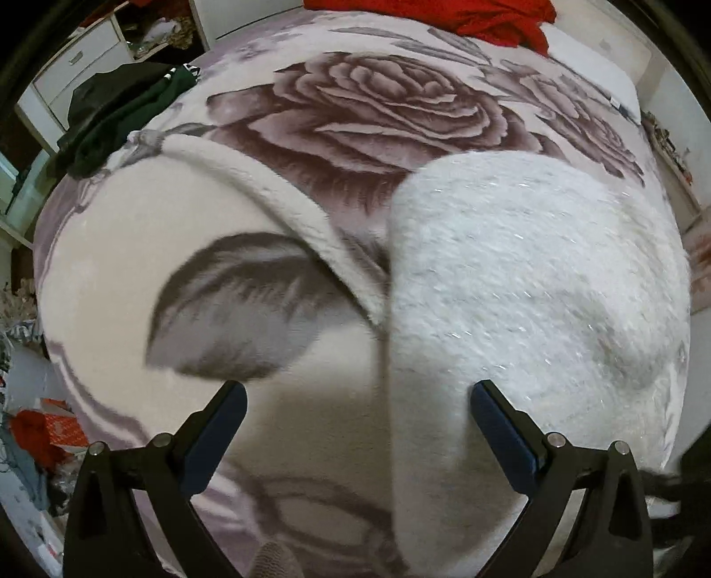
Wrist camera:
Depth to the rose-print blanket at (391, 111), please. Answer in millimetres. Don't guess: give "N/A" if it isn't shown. 282 mm
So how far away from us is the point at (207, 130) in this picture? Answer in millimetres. 266 mm
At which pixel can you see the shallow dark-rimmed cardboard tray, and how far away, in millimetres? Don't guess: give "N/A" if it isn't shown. N/A
